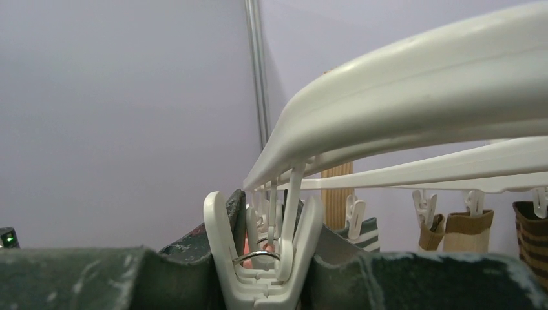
- Want the beige sock @ (466,228) closer to the image centre? Push it from which side, left or right?
A: left
B: right
- B
- Say the white clip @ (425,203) is blown rightward. Does it drift toward the middle or the edge of the image?
A: the middle
B: the edge
- B
- If a spotlight crossed the photo starting at the left edge, would it light the white clip before or after lighting the centre?
A: after
B: before
- A
